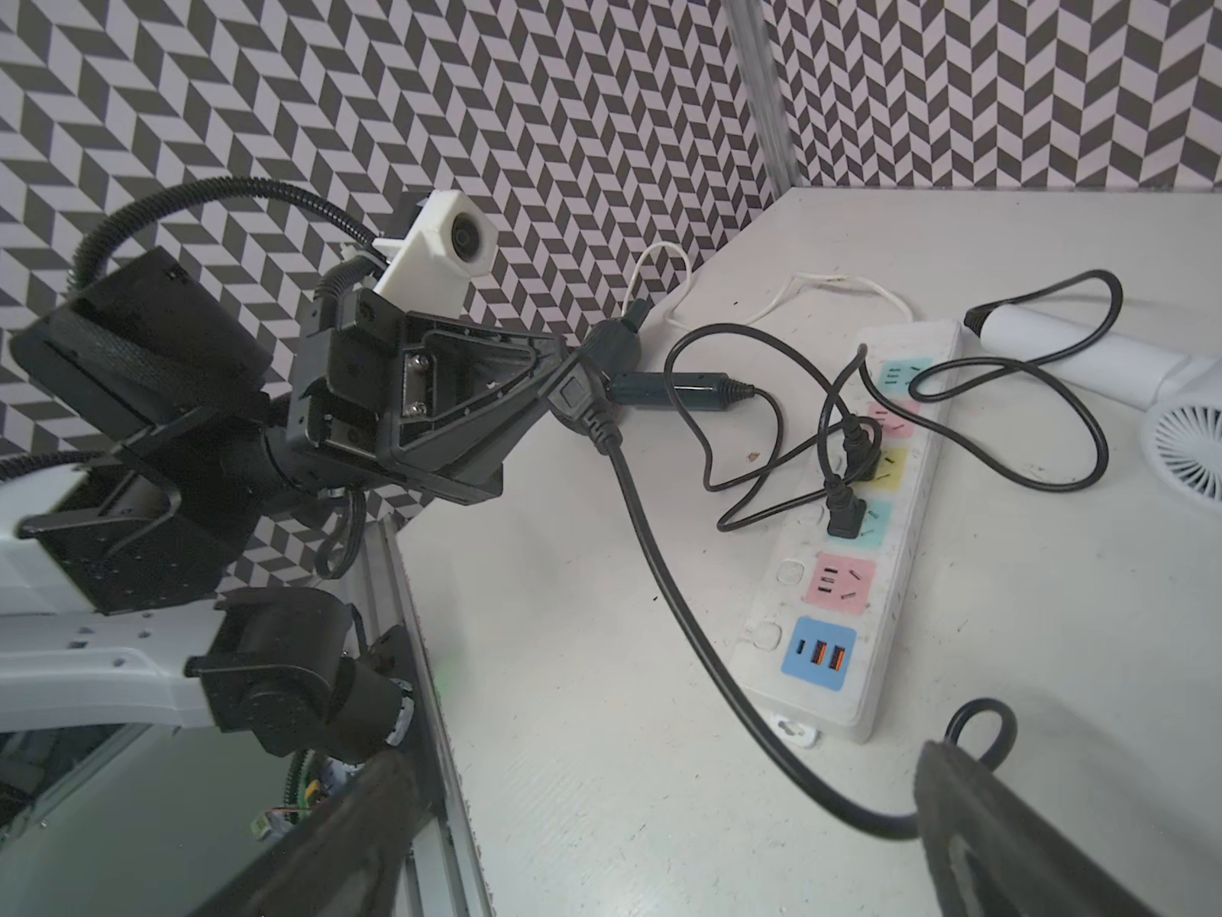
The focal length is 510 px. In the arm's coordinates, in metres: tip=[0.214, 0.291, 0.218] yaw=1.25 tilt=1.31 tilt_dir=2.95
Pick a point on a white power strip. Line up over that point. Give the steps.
White power strip: pixel (809, 657)
Going straight down, the gripper lands: below the picture
Gap right in the picture ≈ 0.018 m
Gap up in the picture ≈ 0.104 m
Picture right, in the arm's axes = (cos(yaw), sin(yaw)) = (cos(1.25), sin(1.25)) = (0.315, 0.949)
Picture up, in the arm's axes = (-sin(yaw), cos(yaw)) = (-0.949, 0.315)
Move = gap right · picture right + gap up · picture up = 0.018 · (0.315, 0.949) + 0.104 · (-0.949, 0.315) = (-0.093, 0.050) m
New position = tip + move = (0.214, 0.291) + (-0.093, 0.050) = (0.121, 0.341) m
Length of the move = √((-0.093)² + 0.050²) = 0.106 m
Already lined up (within 0.02 m)? 0.106 ≥ 0.02, so no
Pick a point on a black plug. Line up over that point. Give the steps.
Black plug: pixel (845, 504)
Going straight down, the gripper lands: below the picture
Gap right in the picture ≈ 0.060 m
Gap up in the picture ≈ 0.177 m
Picture right, in the arm's axes = (cos(yaw), sin(yaw)) = (cos(1.25), sin(1.25)) = (0.315, 0.949)
Picture up, in the arm's axes = (-sin(yaw), cos(yaw)) = (-0.949, 0.315)
Move = gap right · picture right + gap up · picture up = 0.060 · (0.315, 0.949) + 0.177 · (-0.949, 0.315) = (-0.149, 0.113) m
New position = tip + move = (0.214, 0.291) + (-0.149, 0.113) = (0.065, 0.404) m
Length of the move = √((-0.149)² + 0.113²) = 0.187 m
Already lined up (within 0.02 m)? 0.187 ≥ 0.02, so no
